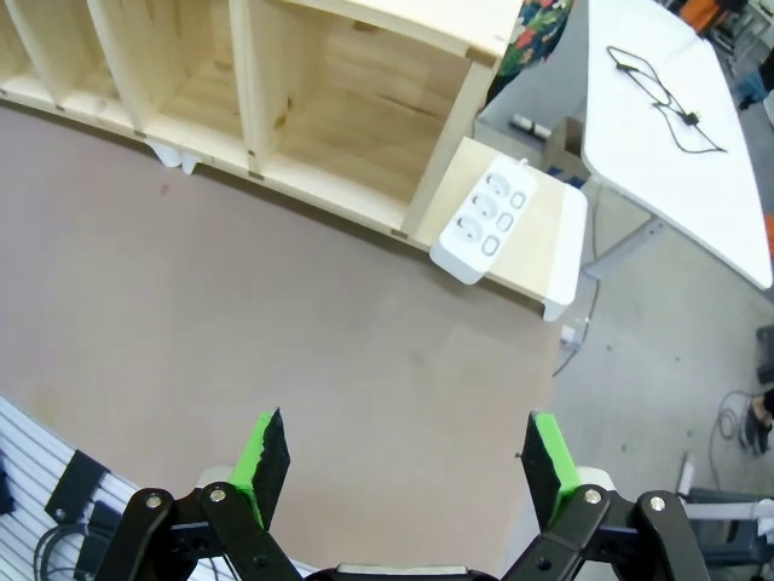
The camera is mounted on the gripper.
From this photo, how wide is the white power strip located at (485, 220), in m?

Approx. 0.070 metres.

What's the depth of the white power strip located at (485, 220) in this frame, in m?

Approx. 0.509 metres.

